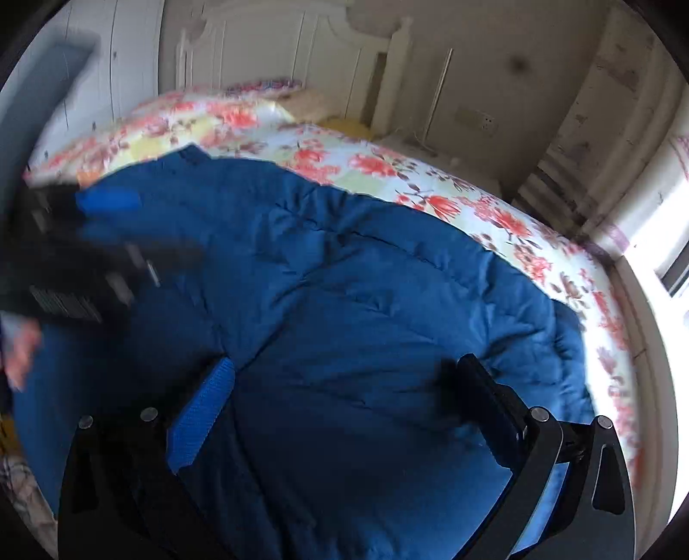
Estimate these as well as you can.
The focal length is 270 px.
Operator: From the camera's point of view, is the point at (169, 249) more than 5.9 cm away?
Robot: Yes
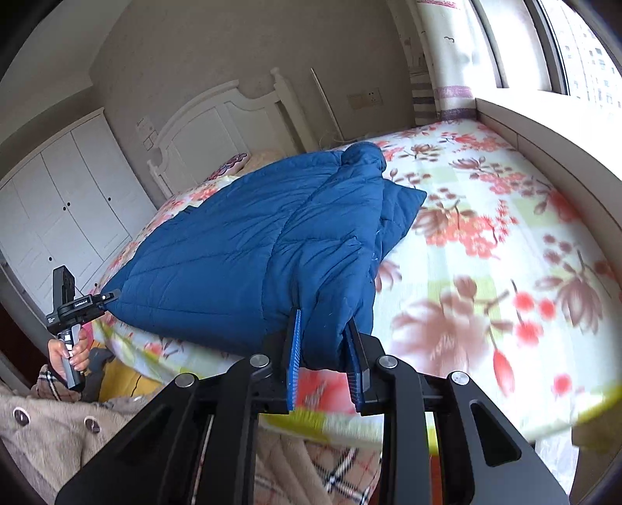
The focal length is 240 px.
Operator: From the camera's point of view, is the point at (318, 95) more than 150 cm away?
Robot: No
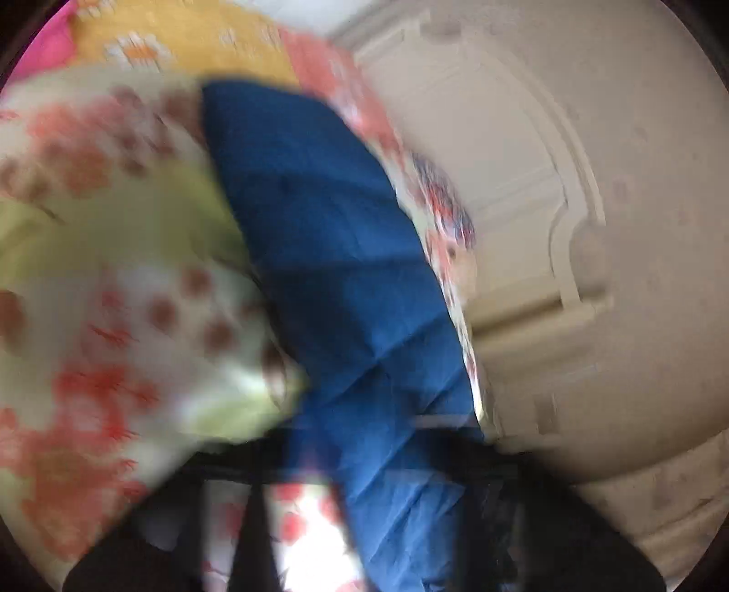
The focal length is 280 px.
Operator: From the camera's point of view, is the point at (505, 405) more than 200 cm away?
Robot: No
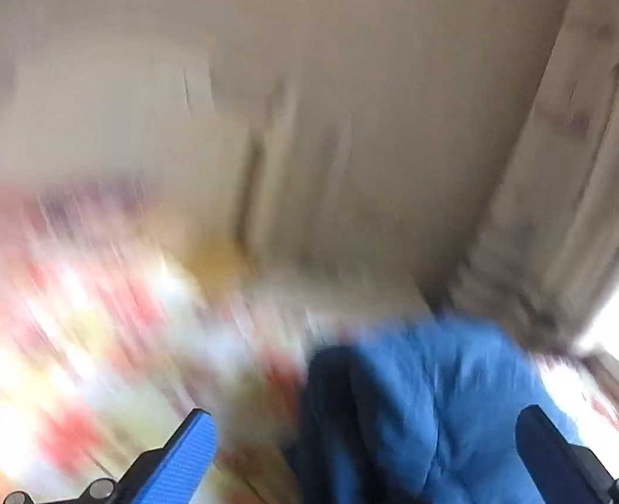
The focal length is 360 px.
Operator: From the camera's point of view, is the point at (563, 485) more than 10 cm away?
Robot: No
